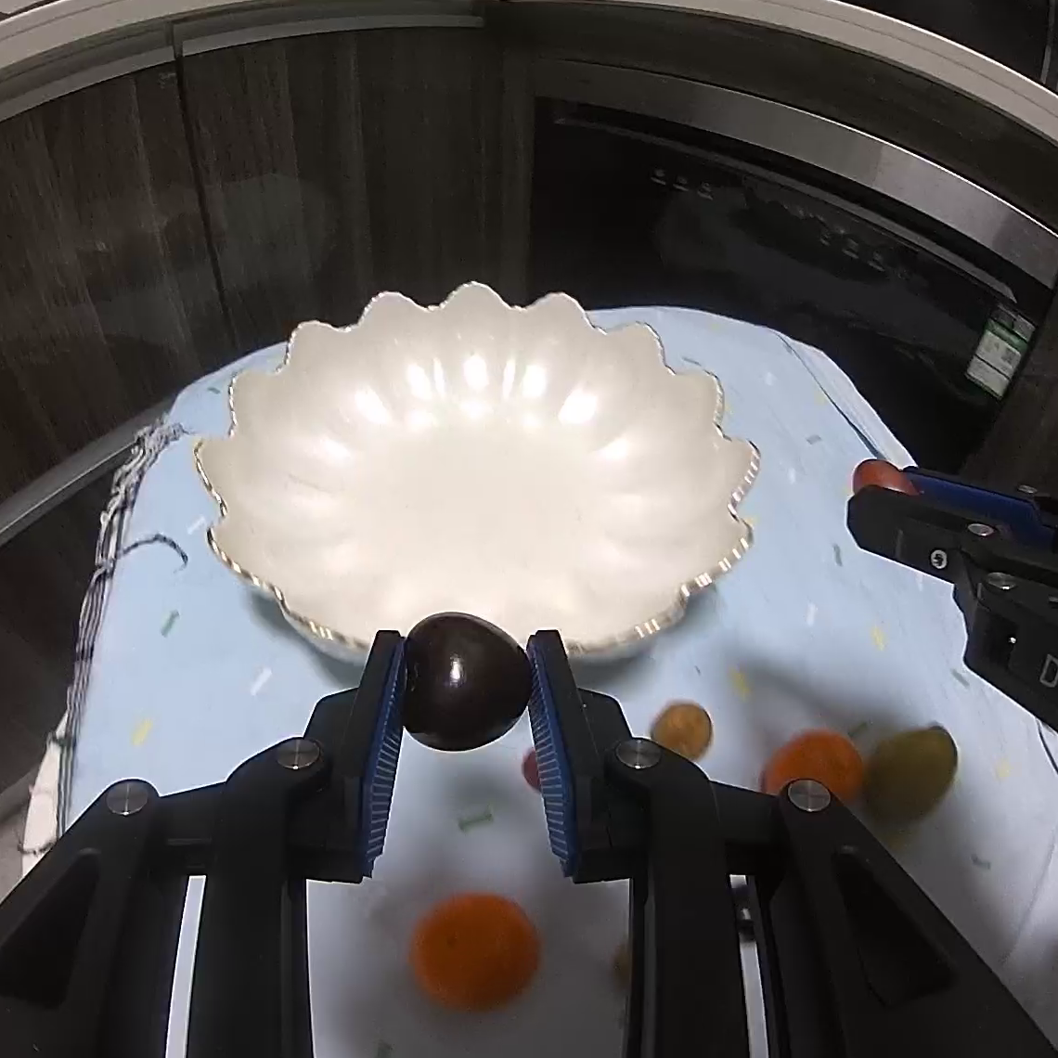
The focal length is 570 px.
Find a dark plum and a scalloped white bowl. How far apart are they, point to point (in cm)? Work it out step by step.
Dark plum: pixel (468, 693), depth ~ 10.8 cm
Scalloped white bowl: pixel (472, 466), depth ~ 34.7 cm
Difference in the image plane ~ 6.0 cm
Depth difference = 34.7 - 10.8 = 23.9 cm
Total distance = sqrt(difference in the image plane**2 + depth difference**2) = sqrt(6.0**2 + 23.9**2) = 24.6 cm
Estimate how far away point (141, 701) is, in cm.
23.7
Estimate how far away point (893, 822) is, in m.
0.177
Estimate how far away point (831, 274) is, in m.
0.436
